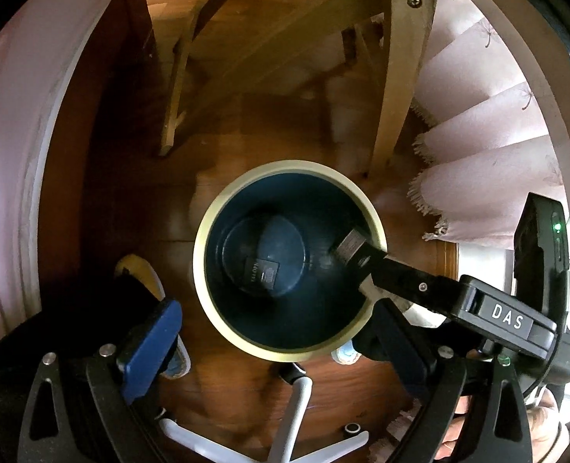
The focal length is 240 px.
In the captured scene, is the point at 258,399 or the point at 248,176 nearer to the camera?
the point at 248,176

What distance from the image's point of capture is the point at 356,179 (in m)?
0.579

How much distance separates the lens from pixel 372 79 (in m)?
0.624

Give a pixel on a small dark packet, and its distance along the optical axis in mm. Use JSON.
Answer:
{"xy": [262, 276], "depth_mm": 492}

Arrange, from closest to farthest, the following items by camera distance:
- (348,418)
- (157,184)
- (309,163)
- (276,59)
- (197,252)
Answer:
(276,59), (197,252), (309,163), (157,184), (348,418)

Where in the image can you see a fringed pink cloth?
[488,158]

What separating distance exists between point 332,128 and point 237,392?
703 millimetres

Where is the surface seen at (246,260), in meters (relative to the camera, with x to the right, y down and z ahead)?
(-0.078, 0.061, 0.487)

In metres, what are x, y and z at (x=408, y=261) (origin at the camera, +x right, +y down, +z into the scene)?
(0.343, 0.082, 0.600)

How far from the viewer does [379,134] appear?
0.309 metres

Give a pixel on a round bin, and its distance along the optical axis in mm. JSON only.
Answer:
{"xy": [201, 243], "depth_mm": 239}

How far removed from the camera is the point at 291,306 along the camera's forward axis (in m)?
0.431

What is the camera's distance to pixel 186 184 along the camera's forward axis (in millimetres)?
468

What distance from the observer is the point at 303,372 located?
470mm

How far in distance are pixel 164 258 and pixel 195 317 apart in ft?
0.462

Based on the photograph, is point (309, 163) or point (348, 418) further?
point (348, 418)

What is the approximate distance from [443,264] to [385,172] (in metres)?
0.341

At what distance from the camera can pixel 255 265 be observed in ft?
1.612

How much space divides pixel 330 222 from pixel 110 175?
1.553 ft

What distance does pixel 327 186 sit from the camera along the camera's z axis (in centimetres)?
31.1
